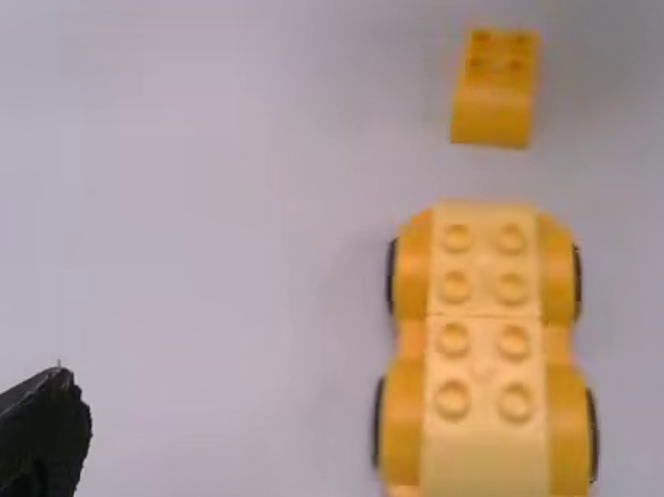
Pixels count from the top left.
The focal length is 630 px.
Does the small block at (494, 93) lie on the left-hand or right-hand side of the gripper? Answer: Right.
